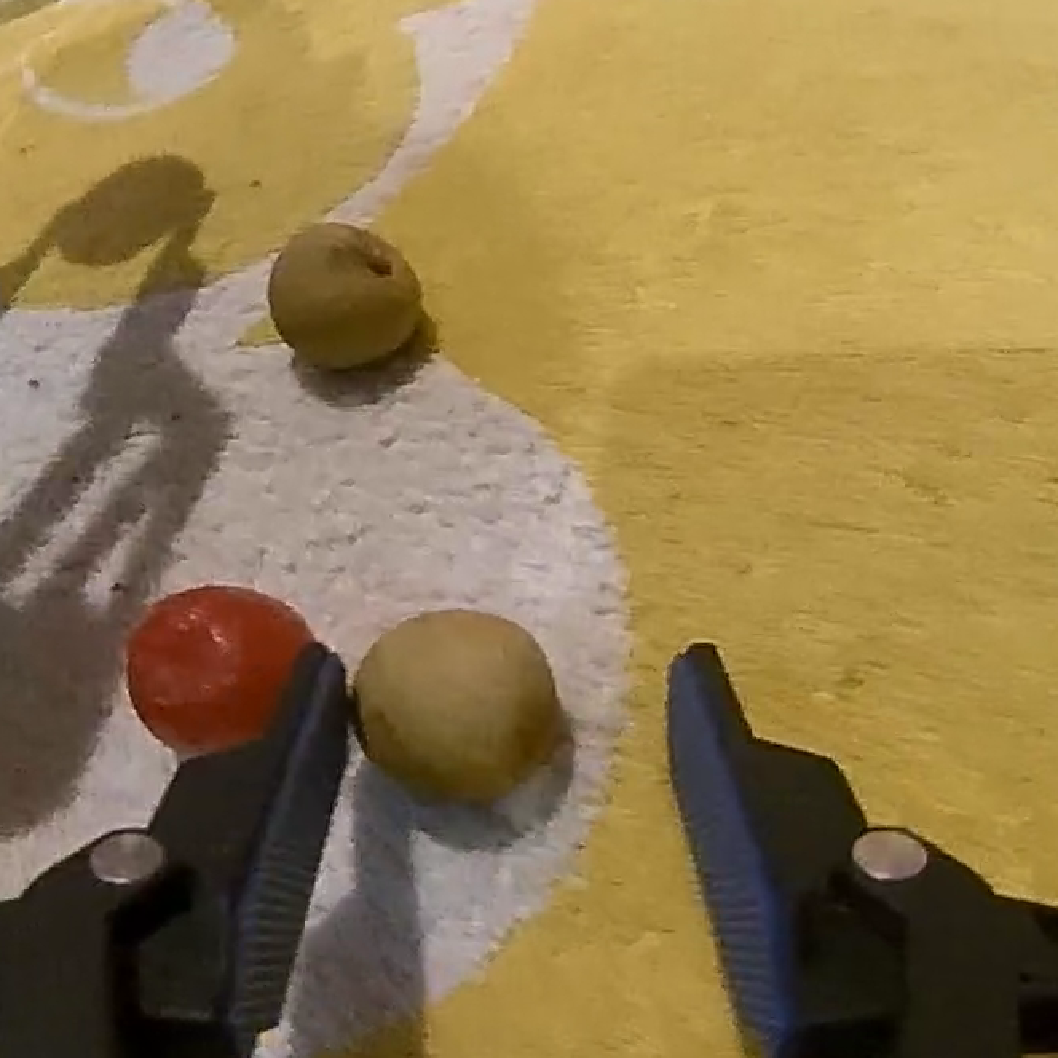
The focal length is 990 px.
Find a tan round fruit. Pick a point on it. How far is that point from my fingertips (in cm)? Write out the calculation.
Where the fingertips would meet: at (506, 698), depth ≈ 12.9 cm
Tan round fruit: at (460, 710), depth ≈ 11.7 cm
Forward = object depth - fingertip depth = 11.7 - 12.9 = -1.2 cm
Right of the fingertips ≈ -0.6 cm
Down from the fingertips ≈ -0.2 cm
Total distance = √(forward² + right² + down²) = √((-1.2)² + (-0.6)² + (-0.2)²) = 1.4 cm
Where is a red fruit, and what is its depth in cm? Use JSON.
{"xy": [211, 653], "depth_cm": 12.6}
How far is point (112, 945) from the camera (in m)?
0.066
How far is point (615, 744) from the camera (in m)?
0.127
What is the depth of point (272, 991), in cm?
7.6
